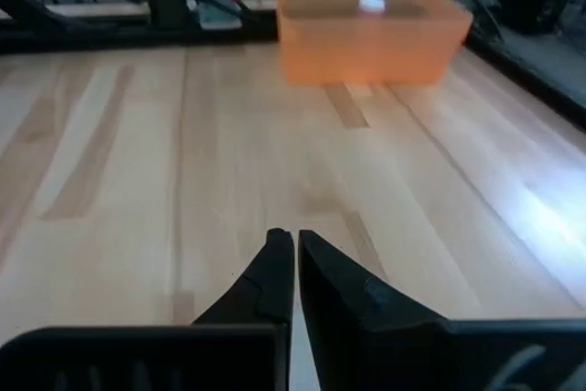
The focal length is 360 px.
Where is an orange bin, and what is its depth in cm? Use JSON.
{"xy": [372, 39], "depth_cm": 34.4}
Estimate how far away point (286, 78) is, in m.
0.38
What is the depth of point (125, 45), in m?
0.44
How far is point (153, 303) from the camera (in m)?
0.19
